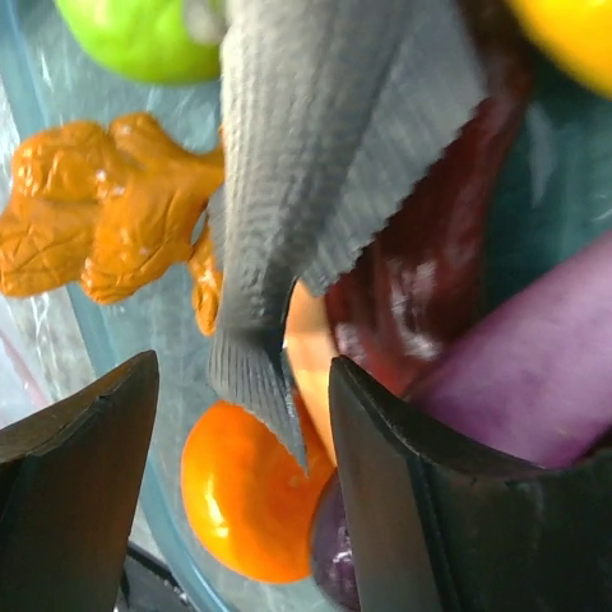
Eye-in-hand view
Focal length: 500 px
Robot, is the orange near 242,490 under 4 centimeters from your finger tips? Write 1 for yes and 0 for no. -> 0
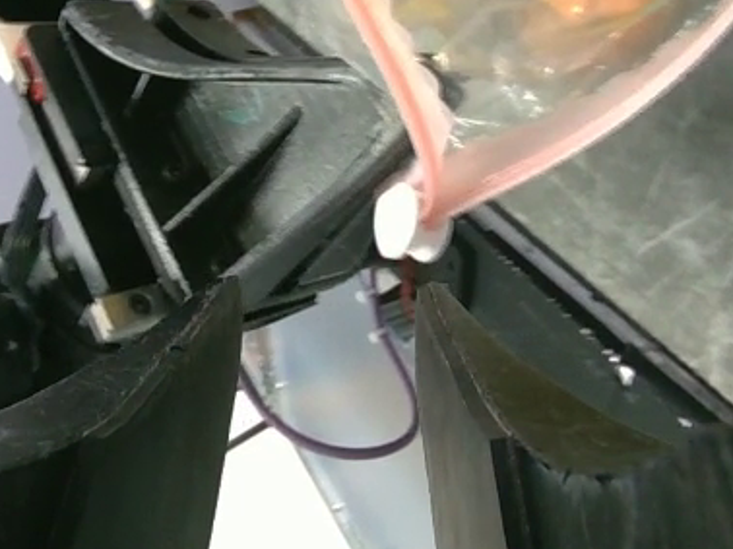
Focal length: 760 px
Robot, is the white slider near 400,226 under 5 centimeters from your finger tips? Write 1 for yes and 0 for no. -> 1
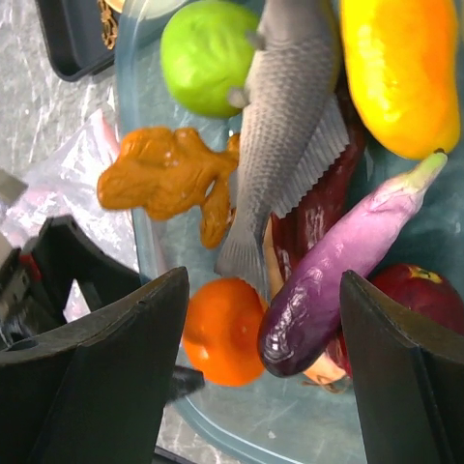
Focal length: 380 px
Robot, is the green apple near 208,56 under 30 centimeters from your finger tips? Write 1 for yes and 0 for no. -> 1
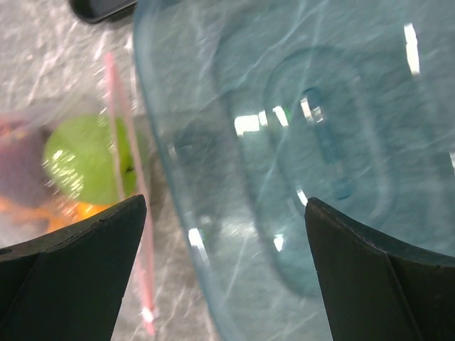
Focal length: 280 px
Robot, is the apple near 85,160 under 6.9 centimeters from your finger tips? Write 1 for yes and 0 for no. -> 0
